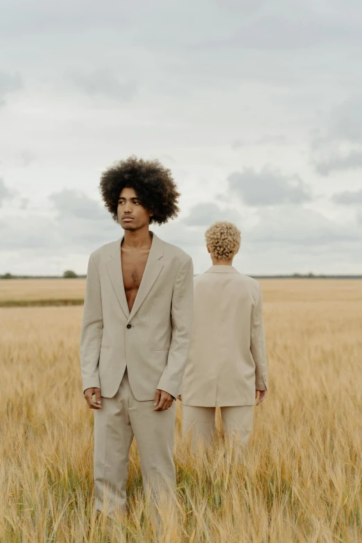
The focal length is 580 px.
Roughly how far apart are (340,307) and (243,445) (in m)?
20.0

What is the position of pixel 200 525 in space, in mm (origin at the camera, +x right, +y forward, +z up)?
(86, 2631, -1142)

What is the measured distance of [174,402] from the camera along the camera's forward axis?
2977 millimetres

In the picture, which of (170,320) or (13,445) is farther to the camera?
(13,445)

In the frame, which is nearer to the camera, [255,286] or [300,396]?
[255,286]

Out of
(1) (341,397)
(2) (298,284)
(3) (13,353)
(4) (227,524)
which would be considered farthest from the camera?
(2) (298,284)

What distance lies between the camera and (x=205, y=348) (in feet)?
12.2

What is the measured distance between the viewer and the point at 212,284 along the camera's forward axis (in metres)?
3.69

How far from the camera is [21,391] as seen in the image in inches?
230

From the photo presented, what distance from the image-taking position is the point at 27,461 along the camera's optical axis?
12.1ft

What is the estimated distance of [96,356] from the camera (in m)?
2.96

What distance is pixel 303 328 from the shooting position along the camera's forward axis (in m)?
12.8

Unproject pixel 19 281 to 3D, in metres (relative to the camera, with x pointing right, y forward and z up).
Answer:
(-18.00, 65.00, -1.16)

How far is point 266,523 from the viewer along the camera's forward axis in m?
2.57

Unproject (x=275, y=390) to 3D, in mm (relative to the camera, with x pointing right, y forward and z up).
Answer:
(1004, 6203, -1266)

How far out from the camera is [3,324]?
45.8ft

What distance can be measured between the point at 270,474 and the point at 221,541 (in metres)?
0.79

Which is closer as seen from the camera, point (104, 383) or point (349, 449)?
point (104, 383)

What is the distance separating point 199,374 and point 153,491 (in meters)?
0.94

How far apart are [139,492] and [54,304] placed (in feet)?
105

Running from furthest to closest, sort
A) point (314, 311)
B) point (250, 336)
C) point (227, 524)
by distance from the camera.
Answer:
point (314, 311) → point (250, 336) → point (227, 524)

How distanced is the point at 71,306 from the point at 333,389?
24518 millimetres

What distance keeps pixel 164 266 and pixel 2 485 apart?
142 cm
